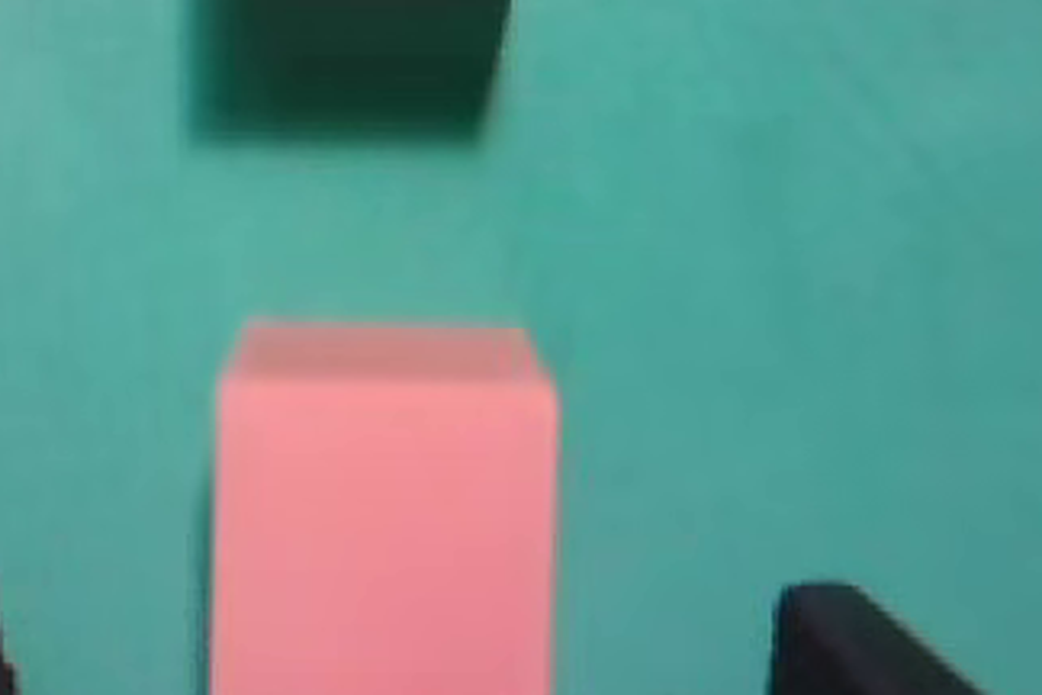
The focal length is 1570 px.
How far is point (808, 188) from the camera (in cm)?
16.6
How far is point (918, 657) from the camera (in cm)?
10.2
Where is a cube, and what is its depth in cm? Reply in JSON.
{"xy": [384, 452], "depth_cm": 13.6}
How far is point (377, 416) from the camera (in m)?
0.136
